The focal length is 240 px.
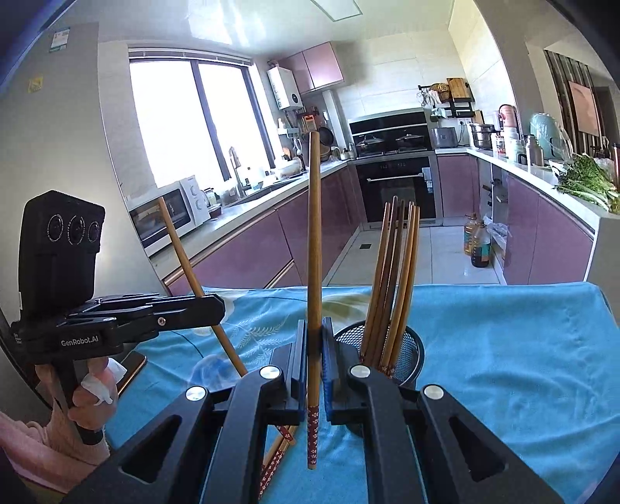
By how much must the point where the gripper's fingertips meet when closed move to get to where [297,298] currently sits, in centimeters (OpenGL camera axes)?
(-2.5, -1.8, -29.7)

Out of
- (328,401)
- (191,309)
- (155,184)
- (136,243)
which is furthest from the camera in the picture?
(155,184)

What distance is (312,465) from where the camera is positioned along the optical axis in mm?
115

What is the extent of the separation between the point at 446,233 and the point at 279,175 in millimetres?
1670

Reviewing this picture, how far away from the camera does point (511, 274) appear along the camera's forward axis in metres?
0.997

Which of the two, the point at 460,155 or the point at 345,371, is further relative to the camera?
the point at 460,155

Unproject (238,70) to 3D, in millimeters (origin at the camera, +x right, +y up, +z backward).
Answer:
(-754, 2051, -1744)

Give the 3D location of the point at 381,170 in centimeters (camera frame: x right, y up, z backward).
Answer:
(69.6, 95.7, -213.4)

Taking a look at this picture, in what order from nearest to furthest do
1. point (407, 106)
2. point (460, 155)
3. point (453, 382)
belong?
point (453, 382)
point (460, 155)
point (407, 106)

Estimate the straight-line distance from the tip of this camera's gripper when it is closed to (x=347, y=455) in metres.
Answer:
0.161

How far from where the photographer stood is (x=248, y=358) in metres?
0.341

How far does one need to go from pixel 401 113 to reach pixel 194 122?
205.5 centimetres

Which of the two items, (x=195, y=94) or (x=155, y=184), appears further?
(x=195, y=94)

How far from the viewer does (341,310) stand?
1.232 feet

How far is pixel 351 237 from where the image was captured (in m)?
2.321

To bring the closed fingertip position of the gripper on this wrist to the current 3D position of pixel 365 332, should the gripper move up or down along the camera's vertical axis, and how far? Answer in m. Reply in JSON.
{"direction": "down", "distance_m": 0.022}

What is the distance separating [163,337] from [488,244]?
186.2 centimetres

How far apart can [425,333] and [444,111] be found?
2704 mm

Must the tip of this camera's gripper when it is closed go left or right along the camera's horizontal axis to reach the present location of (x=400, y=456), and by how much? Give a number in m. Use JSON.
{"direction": "right", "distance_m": 0.021}

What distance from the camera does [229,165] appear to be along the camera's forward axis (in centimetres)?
175.2

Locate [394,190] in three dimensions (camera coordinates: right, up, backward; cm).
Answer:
(83.2, 77.6, -218.1)

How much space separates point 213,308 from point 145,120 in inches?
65.90

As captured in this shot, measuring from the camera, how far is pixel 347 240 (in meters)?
2.228

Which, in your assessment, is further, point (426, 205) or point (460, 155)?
point (426, 205)

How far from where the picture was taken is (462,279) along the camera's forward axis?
140.4 cm

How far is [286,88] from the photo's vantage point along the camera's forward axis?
78.56 inches

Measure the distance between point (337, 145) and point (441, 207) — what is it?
1.429 meters
